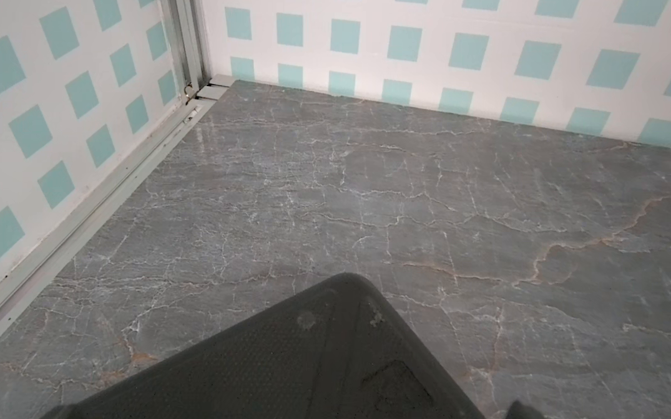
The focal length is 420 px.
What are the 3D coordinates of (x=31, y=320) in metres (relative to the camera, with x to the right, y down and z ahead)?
(-0.177, 0.060, 0.222)

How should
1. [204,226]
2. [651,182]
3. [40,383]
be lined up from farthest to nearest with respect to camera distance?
[651,182]
[204,226]
[40,383]

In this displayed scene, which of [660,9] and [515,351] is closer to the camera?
[515,351]

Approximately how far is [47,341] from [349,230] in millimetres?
193

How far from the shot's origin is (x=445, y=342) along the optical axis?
23.1 cm

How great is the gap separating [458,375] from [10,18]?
1.223 feet

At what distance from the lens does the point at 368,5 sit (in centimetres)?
40.7

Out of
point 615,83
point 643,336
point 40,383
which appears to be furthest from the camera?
point 615,83

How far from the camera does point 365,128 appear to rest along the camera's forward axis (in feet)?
1.252

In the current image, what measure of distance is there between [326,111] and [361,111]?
0.032m

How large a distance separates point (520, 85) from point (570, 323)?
0.792ft

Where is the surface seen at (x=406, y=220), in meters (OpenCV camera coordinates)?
(0.047, 0.008, 0.298)

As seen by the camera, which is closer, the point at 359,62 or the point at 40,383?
the point at 40,383

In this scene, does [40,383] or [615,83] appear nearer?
[40,383]

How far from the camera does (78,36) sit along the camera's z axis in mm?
350

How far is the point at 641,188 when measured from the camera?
0.336m

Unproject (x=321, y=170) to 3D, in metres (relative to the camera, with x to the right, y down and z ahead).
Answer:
(-0.013, -0.028, 0.336)

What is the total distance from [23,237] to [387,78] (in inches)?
14.29

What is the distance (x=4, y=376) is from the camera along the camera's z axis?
197mm

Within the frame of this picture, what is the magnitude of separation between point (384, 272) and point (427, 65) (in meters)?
0.238

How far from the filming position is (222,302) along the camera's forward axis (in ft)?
0.787

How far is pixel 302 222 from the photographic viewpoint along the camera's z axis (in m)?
0.292

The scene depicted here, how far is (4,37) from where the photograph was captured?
0.286 metres
